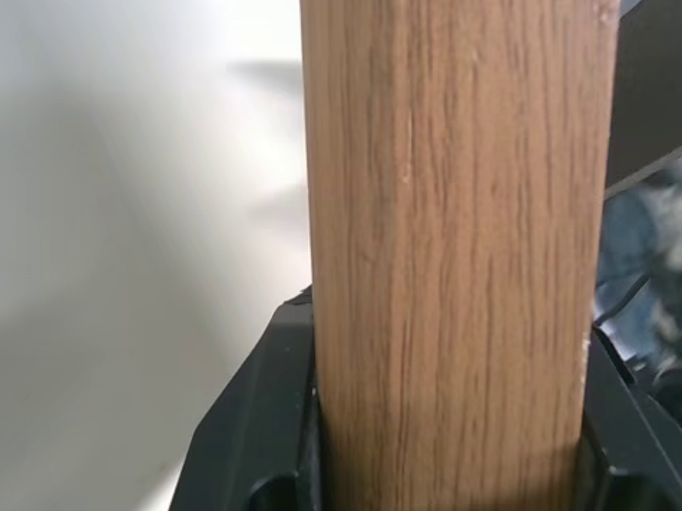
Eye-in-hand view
What distance is the spot at pixel x=621, y=400 from the camera at?
A: 11.0 cm B: 19.3 cm C: 6.3 cm
C
What depth would a depth sensor at the camera report for the spot at pixel x=666, y=246?
A: 30.7 cm B: 51.2 cm C: 85.6 cm
A
Estimate depth: the spot at pixel x=529, y=387.
A: 3.2 cm B: 10.3 cm C: 5.8 cm
C
